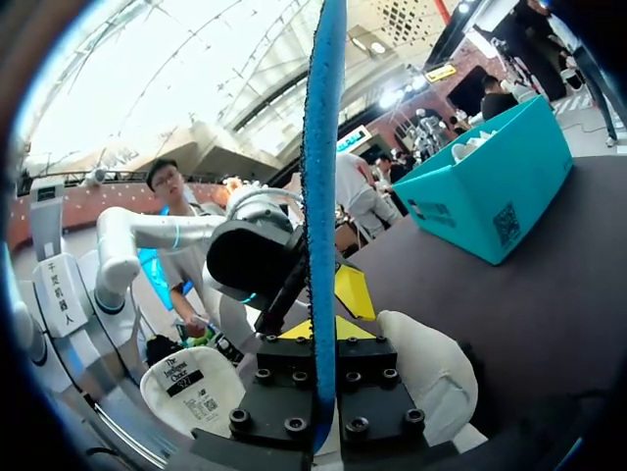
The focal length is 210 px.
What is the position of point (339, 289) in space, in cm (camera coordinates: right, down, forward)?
(0.8, 3.3, 13.8)

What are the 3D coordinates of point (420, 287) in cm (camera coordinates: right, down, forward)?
(14.9, 7.4, 30.2)

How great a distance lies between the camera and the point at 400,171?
2.73 m

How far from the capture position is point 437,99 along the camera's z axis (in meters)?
4.44

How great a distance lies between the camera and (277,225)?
28.0 centimetres

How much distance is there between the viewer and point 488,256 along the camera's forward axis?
0.691 feet

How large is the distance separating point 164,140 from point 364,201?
15.750ft

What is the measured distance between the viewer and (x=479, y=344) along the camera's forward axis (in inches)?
5.39

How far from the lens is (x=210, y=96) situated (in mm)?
3669

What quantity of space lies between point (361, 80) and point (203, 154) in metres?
5.14

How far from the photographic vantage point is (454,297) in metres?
0.22

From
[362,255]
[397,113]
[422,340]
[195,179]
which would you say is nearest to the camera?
[422,340]

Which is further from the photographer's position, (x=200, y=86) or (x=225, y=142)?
(x=225, y=142)

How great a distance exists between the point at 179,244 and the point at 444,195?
0.69 m

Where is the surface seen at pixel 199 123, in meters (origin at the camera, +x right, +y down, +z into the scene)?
(-3.477, -3.199, 4.107)

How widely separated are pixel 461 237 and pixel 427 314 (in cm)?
13.2

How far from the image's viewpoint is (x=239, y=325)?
0.77m

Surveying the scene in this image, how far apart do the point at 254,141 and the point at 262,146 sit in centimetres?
42.3

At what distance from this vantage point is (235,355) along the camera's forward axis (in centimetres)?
177.3

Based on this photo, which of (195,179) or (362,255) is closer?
(362,255)

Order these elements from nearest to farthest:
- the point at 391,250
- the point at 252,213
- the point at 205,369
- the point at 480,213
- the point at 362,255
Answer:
the point at 205,369
the point at 480,213
the point at 252,213
the point at 391,250
the point at 362,255

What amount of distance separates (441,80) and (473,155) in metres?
6.66

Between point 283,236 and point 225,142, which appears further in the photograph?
point 225,142
